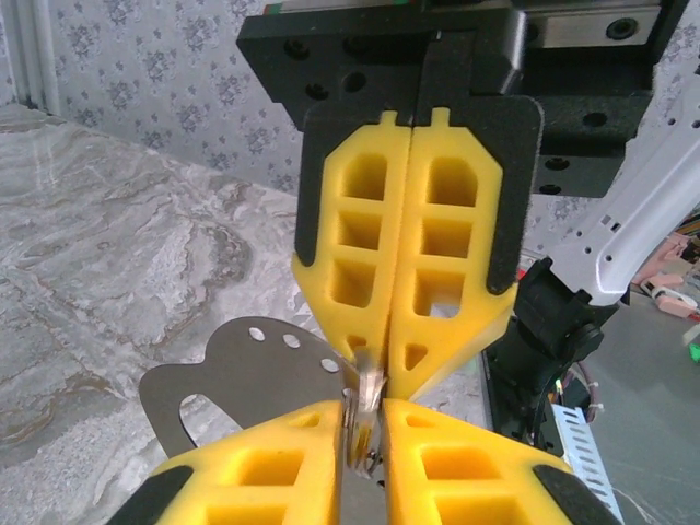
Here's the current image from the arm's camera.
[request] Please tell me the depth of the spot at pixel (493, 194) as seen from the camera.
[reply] approximately 8.8 centimetres
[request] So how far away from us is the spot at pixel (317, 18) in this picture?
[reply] approximately 10.4 centimetres
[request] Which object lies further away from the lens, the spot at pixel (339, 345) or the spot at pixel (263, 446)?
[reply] the spot at pixel (339, 345)
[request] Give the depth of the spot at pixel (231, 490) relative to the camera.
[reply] approximately 5.9 centimetres
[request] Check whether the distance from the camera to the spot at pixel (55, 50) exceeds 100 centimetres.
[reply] no
